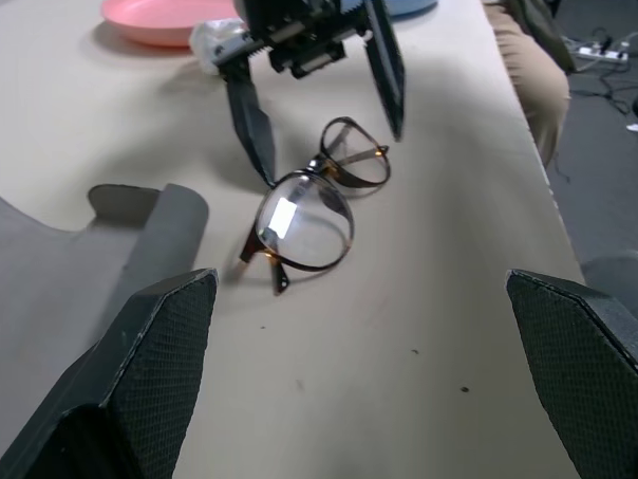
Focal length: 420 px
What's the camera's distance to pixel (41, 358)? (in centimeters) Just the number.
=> 16.9
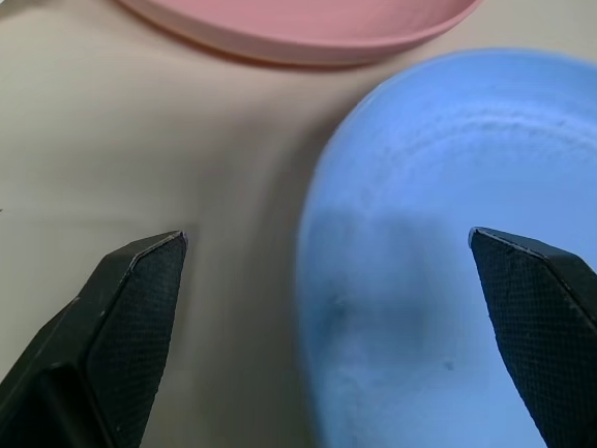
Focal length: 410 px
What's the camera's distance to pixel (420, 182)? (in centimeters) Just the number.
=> 13.8
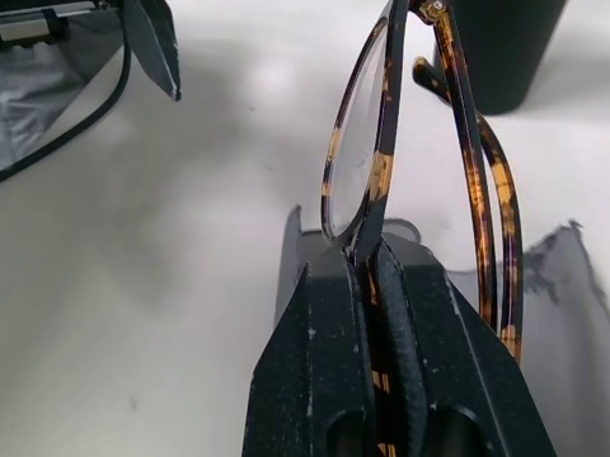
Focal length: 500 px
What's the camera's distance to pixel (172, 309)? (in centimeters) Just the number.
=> 21.2
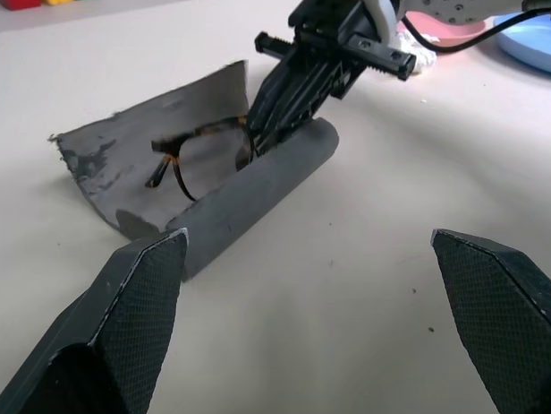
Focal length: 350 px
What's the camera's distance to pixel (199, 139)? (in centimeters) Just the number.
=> 27.2
